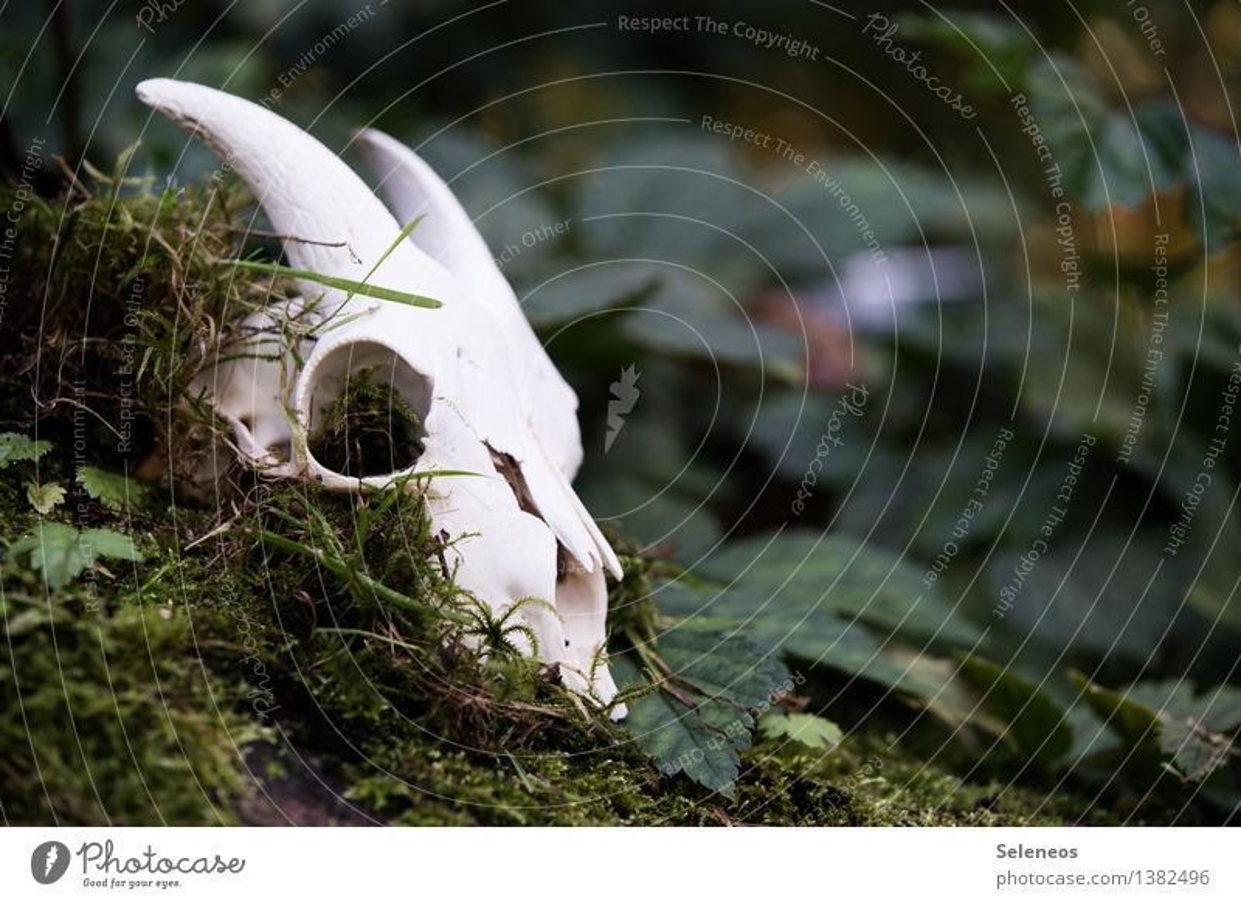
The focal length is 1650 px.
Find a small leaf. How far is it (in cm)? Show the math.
Location: (698, 702)
Edges: (684, 774), (714, 632)
Size in pixels = √((714 − 684)² + (774 − 632)²) = 145 px
True size ≈ 4.7 cm
Distance from the camera = focal length × true size / size in pixels = 1650 × 4.7 / 145 = 53.5 cm
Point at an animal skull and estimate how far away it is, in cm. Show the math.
Location: (422, 363)
Edges: (194, 84), (622, 712)
Size in pixels = √((622 − 194)² + (712 − 84)²) = 760 px
True size ≈ 24.4 cm
Distance from the camera = focal length × true size / size in pixels = 1650 × 24.4 / 760 = 53.0 cm
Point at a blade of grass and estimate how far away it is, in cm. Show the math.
Location: (338, 283)
Edges: (225, 261), (442, 306)
Size in pixels = √((442 − 225)² + (306 − 261)²) = 222 px
True size ≈ 6.9 cm
Distance from the camera = focal length × true size / size in pixels = 1650 × 6.9 / 222 = 51.3 cm
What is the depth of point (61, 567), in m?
0.475
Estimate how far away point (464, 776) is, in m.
0.496
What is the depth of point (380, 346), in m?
0.514
